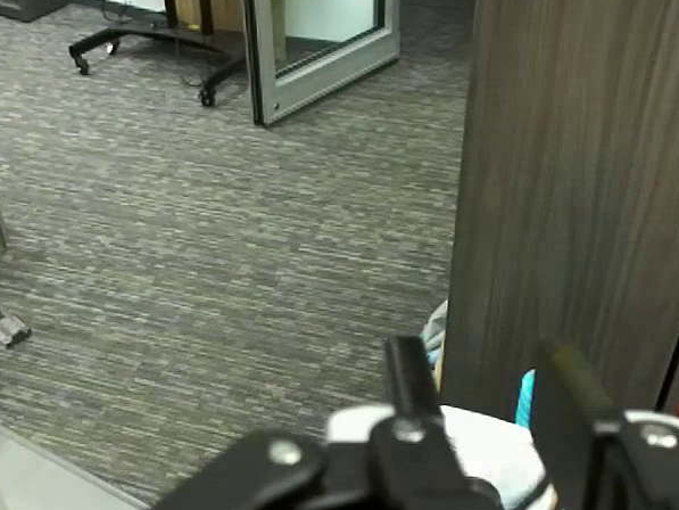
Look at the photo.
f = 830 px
### What's the depth to the point at (258,247) (meters)? Reply in plain English.
The camera is separated from the point at (258,247) by 3.41 meters.

### Which is closer to the camera if you compare the point at (88,454) and the point at (100,72)? Reply in plain English.
In the comparison between the point at (88,454) and the point at (100,72), the closer to the camera is the point at (88,454).

### In this picture, how far from the camera is the point at (0,401) (meters)? Reply in plain English.
The distance from the camera to the point at (0,401) is 2.72 meters.

### Tell me if the point at (584,0) is beyond 2 meters from the camera. (Y/N)
N

### Tell me how far into the scene the point at (541,296) sits, measured from the camera. Measure in meters. Reply in plain English.
The camera sees the point at (541,296) at a depth of 1.41 meters.

